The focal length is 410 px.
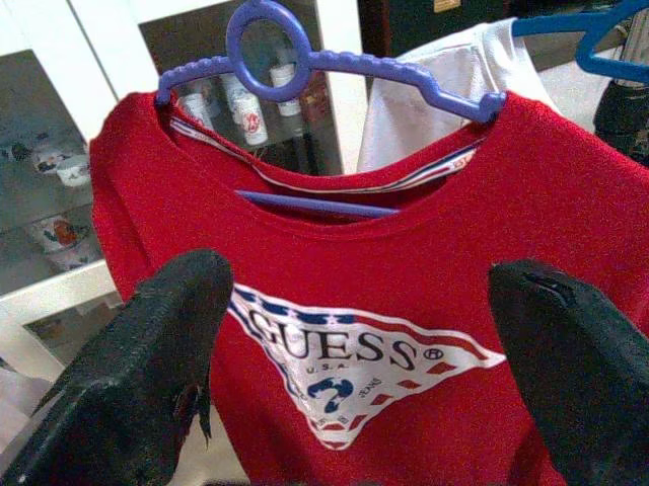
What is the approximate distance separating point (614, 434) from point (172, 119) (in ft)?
0.82

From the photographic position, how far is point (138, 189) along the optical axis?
0.28 meters

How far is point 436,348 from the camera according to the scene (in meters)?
0.27

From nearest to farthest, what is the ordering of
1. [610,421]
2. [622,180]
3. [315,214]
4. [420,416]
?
[610,421] < [622,180] < [315,214] < [420,416]

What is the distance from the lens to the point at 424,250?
220mm

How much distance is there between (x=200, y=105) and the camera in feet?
2.21

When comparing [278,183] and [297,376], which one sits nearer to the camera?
[278,183]

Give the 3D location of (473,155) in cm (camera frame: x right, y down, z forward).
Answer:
(6.3, -3.8, 18.0)

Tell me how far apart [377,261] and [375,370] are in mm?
109

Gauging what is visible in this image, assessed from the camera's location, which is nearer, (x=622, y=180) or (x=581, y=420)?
(x=581, y=420)

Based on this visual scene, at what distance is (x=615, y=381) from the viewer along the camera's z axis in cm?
6.2

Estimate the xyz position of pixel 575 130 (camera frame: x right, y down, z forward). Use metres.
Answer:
(0.094, -0.043, 0.157)

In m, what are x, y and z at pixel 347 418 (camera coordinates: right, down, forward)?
(0.016, 0.153, 0.358)

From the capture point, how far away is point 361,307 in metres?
0.27

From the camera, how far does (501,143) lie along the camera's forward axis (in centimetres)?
17.0

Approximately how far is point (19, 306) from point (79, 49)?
416 mm

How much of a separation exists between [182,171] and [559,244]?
0.692ft

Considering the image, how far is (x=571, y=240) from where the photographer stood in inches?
7.02

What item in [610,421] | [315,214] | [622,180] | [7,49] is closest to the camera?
[610,421]

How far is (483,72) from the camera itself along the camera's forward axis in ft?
0.82

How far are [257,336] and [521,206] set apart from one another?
23.6 centimetres

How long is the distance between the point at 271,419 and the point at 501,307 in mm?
380

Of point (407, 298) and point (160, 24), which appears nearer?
point (407, 298)
